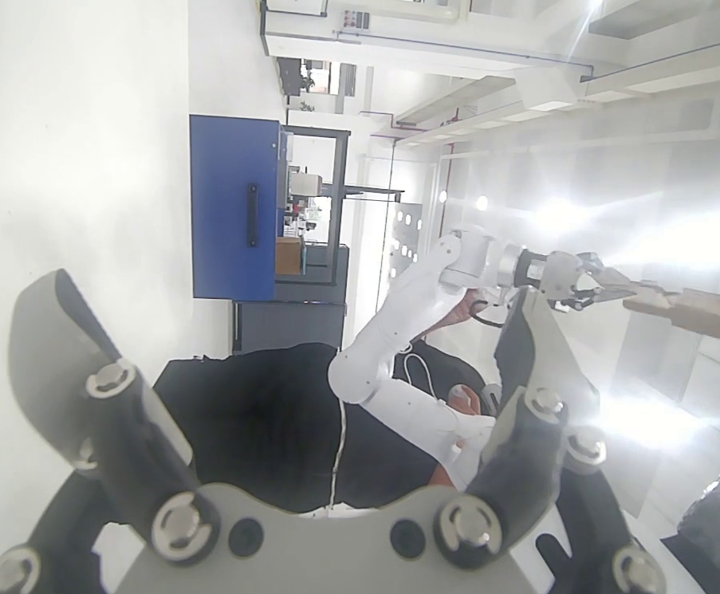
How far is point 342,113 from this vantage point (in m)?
7.034

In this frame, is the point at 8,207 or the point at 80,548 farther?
the point at 8,207

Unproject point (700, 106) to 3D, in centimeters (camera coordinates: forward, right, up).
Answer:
(395.2, 363.3, 201.3)

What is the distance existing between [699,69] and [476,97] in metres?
3.360

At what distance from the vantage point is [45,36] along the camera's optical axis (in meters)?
0.237

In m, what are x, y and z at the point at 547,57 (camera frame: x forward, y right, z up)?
(5.030, 2.540, 3.222)

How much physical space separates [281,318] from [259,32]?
13.805 feet

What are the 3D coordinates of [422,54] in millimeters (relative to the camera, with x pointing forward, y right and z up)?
(5359, 914, 3517)

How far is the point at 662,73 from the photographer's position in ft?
13.192

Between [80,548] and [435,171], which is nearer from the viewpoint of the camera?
[80,548]

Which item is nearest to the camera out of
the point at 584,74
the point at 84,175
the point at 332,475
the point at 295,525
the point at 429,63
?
the point at 295,525

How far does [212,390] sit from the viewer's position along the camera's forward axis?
0.937 m

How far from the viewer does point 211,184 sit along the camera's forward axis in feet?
2.479

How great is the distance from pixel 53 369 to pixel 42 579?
39 mm

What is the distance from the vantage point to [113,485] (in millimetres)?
62

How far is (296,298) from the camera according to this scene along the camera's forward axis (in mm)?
4536

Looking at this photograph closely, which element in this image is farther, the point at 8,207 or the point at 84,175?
the point at 84,175

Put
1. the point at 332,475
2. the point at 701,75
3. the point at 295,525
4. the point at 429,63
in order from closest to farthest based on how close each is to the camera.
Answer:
the point at 295,525
the point at 332,475
the point at 701,75
the point at 429,63

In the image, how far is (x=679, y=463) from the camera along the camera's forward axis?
4.591 meters

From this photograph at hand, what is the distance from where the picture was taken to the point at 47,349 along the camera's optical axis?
78 millimetres

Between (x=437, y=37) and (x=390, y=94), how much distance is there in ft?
5.995

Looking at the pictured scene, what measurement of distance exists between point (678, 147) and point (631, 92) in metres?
0.856

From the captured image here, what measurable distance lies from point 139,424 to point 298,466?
0.889m
